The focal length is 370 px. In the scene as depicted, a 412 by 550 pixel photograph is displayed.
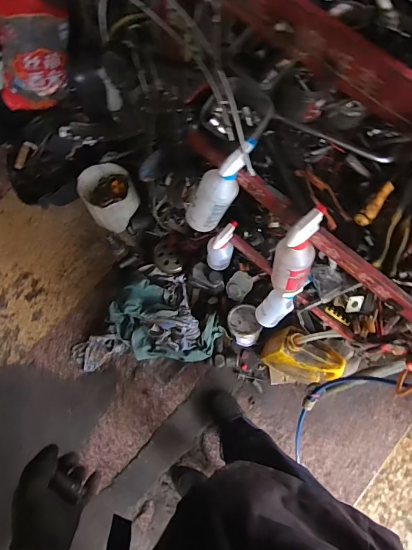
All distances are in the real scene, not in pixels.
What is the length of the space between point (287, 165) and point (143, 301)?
29.30 inches

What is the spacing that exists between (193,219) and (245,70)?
302 millimetres

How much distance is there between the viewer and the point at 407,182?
69.3 centimetres

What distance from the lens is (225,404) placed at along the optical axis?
1.265 meters

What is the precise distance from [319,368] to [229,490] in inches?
26.20

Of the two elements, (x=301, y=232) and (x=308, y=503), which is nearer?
(x=308, y=503)

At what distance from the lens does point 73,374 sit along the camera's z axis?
4.411 feet

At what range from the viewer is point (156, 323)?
1252 millimetres

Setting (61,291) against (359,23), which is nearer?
(359,23)

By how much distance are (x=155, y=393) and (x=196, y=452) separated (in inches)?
9.78

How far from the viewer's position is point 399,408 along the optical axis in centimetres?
132.0

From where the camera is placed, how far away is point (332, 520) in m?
0.493

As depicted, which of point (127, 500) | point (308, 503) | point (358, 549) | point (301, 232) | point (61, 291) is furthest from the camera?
point (61, 291)

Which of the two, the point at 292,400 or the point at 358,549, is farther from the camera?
the point at 292,400

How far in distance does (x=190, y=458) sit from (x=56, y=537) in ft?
2.929

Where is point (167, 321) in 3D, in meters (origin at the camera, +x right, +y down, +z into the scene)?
(-0.131, 0.157, 1.247)

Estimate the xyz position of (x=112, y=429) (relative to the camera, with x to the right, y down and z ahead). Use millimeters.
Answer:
(-329, 542, 1291)

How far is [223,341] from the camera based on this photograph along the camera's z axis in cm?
132.9

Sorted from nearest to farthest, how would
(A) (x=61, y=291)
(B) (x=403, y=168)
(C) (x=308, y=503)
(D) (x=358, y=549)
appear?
(D) (x=358, y=549) < (C) (x=308, y=503) < (B) (x=403, y=168) < (A) (x=61, y=291)

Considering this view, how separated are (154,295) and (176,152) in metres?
0.639

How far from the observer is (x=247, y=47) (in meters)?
0.713

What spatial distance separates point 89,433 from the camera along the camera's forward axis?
4.214 ft

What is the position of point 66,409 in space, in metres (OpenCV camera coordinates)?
(-0.477, 0.461, 1.262)
